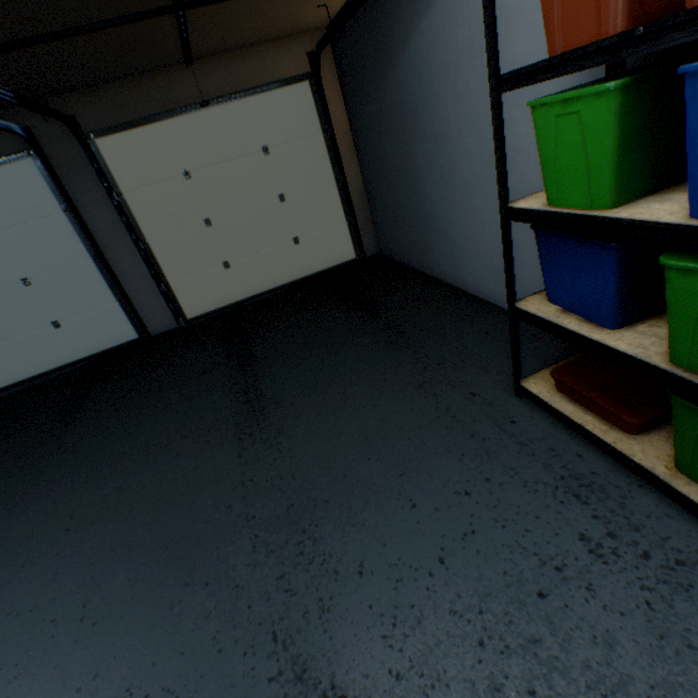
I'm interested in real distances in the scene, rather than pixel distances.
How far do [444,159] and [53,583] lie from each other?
3.59 metres

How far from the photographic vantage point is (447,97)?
2.74 meters

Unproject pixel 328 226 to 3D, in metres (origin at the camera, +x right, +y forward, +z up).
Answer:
(-0.25, 4.99, 1.54)

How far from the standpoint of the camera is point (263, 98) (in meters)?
4.26

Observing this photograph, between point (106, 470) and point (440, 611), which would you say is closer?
point (440, 611)

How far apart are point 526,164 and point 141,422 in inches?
126

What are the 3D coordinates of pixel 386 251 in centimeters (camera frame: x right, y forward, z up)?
(49, 507, 125)

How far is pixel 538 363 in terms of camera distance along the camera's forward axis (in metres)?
2.36

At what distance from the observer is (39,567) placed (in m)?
2.04

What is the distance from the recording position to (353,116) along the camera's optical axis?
4.42 meters

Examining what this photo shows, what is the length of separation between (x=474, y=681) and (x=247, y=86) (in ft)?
16.5

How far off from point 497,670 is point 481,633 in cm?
10

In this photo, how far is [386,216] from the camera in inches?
182

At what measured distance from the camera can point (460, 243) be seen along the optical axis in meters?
3.32

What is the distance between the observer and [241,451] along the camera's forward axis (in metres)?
2.41

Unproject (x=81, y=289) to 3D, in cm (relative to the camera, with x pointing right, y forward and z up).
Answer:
(-296, 442, 66)

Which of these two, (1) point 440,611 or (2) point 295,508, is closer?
(1) point 440,611

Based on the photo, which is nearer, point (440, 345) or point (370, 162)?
point (440, 345)

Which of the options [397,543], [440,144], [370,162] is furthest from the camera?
[370,162]

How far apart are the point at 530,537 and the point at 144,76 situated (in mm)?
4962

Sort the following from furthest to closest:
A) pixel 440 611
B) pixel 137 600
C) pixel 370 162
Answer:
pixel 370 162 > pixel 137 600 > pixel 440 611

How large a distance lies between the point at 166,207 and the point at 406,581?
4.39 m

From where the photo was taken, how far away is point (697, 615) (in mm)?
1137
